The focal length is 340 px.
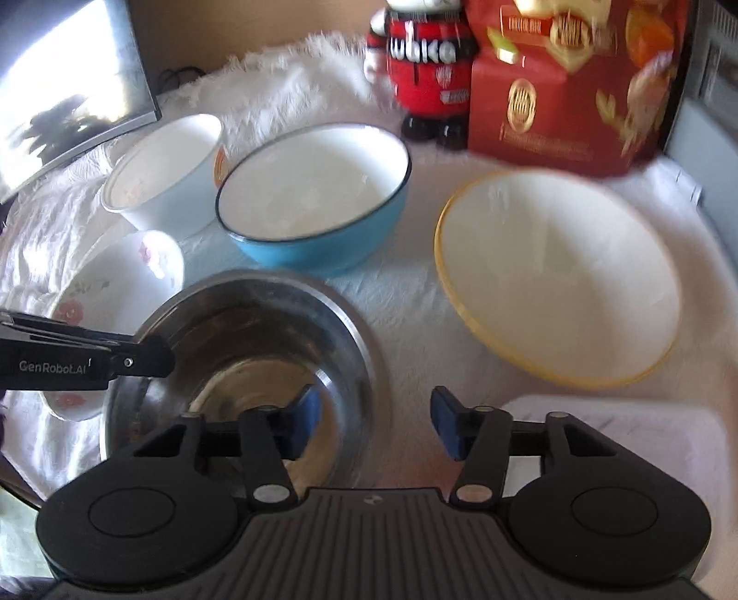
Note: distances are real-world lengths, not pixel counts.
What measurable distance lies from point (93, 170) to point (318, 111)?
0.369 m

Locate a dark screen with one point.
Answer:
(69, 93)

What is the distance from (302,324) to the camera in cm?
17.1

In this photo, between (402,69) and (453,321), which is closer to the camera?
(453,321)

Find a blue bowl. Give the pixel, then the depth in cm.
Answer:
(318, 203), 27.7 cm

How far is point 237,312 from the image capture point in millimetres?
175

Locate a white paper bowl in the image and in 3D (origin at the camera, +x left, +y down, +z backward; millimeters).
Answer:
(166, 171), at (244, -159, -331)

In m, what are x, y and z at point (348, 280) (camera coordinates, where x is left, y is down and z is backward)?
(0.018, -0.019, -0.257)

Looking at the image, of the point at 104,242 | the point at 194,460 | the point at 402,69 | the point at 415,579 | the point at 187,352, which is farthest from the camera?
the point at 104,242

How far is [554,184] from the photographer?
0.197m

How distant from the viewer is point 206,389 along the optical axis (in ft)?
0.598

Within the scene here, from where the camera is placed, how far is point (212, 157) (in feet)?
0.893

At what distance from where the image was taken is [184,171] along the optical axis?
341 mm

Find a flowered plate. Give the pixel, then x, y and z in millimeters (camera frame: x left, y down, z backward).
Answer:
(120,286), at (258, -20, -282)

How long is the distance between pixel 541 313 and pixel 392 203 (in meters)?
0.126

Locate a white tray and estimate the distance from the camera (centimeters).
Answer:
(646,443), 15.3 centimeters

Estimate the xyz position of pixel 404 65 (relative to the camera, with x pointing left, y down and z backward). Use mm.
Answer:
(-29, -223, -261)

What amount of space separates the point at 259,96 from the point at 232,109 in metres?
0.041

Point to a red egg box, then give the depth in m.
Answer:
[572,88], 0.206 m

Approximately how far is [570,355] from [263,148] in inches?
11.02

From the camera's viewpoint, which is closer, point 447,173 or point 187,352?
point 187,352

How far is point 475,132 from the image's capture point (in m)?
0.303

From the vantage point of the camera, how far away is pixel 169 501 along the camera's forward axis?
4.6cm
